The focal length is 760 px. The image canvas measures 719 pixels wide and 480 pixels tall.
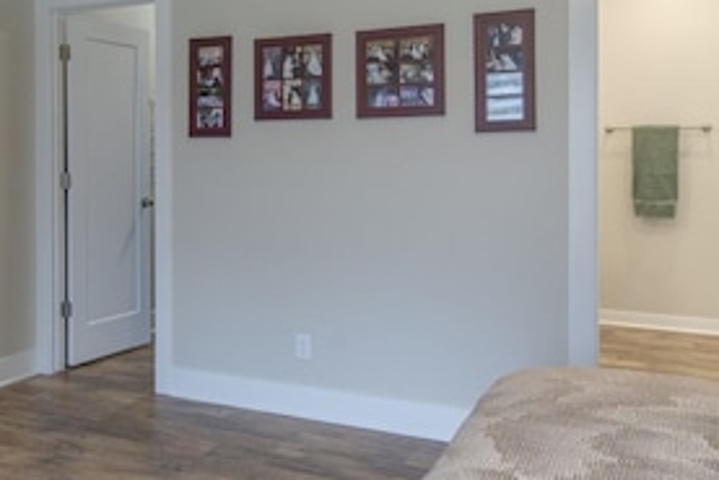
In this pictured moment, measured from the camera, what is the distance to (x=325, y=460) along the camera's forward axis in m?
3.19

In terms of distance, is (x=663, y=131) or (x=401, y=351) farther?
(x=663, y=131)

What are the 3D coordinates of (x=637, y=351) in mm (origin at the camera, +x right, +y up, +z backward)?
(1642, -650, -5084)

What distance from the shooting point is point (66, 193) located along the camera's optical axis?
4165 millimetres

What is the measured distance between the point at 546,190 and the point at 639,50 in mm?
2811

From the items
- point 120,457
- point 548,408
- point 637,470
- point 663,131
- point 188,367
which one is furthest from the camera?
point 663,131

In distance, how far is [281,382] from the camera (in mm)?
3724

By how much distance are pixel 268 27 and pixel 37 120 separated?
1.49 m

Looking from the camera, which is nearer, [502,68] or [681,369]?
[502,68]

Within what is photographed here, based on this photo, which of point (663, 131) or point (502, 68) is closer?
point (502, 68)

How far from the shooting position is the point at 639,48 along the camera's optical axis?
5.53 metres

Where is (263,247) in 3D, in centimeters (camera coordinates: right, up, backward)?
(-48, -3, -368)

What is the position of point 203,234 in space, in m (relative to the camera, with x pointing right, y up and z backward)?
(-0.79, 0.03, -3.78)

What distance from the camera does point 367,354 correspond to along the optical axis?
3.57 meters

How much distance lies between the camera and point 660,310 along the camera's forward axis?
5752 mm

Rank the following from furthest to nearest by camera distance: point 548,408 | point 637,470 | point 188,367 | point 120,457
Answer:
point 188,367 > point 120,457 > point 548,408 > point 637,470

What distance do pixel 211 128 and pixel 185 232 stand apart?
0.55 meters

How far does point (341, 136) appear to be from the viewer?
3.50 metres

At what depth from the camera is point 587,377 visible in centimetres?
208

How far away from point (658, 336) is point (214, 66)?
3.57m

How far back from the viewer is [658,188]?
5.55 metres

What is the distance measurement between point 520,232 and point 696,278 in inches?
113

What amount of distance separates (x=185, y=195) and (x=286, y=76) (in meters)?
0.81
